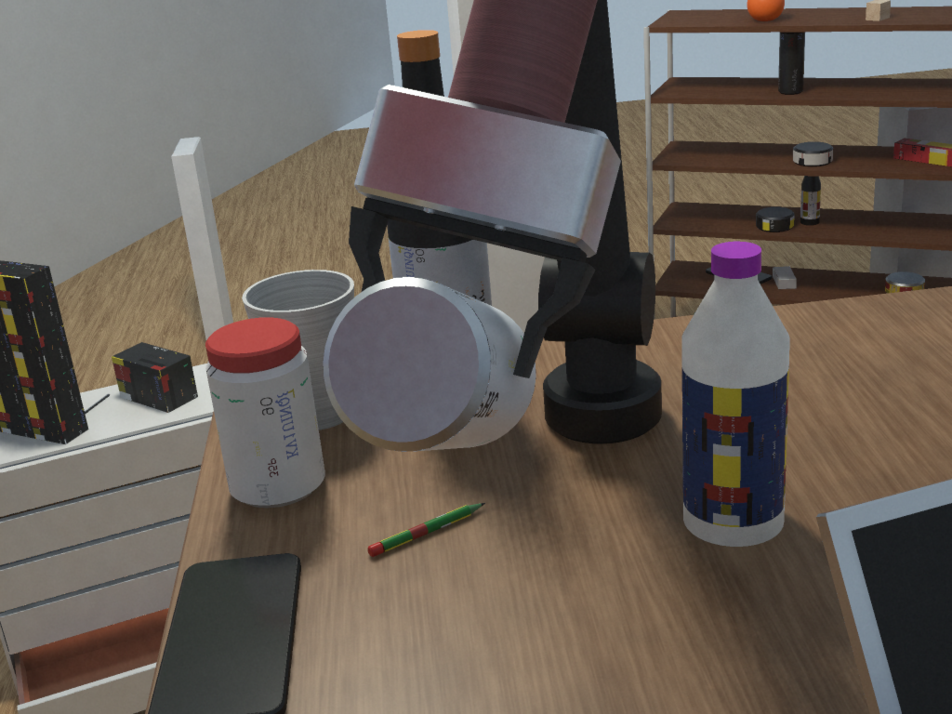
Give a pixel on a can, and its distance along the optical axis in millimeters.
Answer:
(425, 367), 508 millimeters

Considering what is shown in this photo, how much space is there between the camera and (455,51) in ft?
7.016

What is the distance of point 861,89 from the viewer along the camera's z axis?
2.621m

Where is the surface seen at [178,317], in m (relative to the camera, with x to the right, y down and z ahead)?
(-0.841, -0.112, 3.436)

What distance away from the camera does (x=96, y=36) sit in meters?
3.820

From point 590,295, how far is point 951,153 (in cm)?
196.2

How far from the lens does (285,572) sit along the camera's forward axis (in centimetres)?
78.8

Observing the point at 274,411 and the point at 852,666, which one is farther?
the point at 274,411

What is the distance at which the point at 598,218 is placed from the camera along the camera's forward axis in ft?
1.814

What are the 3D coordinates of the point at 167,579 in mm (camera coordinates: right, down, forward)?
(-508, 367, 2000)

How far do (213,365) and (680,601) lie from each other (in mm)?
352

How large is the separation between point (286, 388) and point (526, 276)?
1.328 m

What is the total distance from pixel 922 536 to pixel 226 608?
1.439 ft

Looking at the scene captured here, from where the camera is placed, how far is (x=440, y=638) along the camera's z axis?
2.383 ft

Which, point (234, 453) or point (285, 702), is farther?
point (234, 453)

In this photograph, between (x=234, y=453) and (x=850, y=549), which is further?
(x=234, y=453)

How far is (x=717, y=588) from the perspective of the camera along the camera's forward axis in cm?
74.9

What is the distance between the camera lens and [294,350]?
84.4 centimetres

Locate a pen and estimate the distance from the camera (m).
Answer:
(422, 529), 0.824 m
